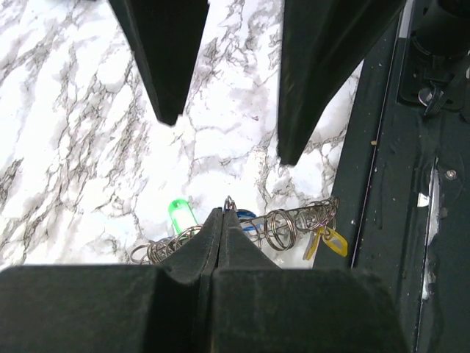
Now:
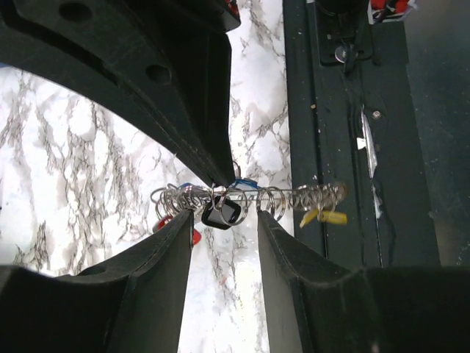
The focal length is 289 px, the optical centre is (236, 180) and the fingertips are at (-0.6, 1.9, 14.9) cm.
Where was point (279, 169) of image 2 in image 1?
[315, 196]
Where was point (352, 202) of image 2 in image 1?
[393, 267]
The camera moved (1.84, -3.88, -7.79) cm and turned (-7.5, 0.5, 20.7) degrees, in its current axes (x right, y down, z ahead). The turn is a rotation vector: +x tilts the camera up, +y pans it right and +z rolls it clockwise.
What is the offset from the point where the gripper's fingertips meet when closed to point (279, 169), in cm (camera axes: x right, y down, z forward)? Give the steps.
Same point in image 1: (315, 196)
Lens distortion: small
Corrected for the turn = (315, 196) rotated by (7.5, -0.5, -20.7) degrees = (307, 130)
Shift in y = 130 - 169 = -39 px
Pixels from centre = 130 - 180 = -50 px
Depth = (focal length * move down - pixels from centre * move ahead) / shift = (289 * (-3.88) - (-50) * (-7.79)) / (-39) = (-1121.32 - 389.5) / (-39) = -1510.82 / (-39) = 38.7 cm
Right of the camera = (x - centre x) * depth / focal length = (279 - 236) * 38.7 / 289 = 5.8 cm
Down from the camera = (y - centre y) * depth / focal length = (169 - 180) * 38.7 / 289 = -1.5 cm
From the fingertips = (right, down, depth) - fingertips = (5.8, -1.5, 38.7) - (-0.6, 1.9, 14.9) = (6.4, -3.4, 23.8) cm
If I closed now, would that point be between the fingertips? no
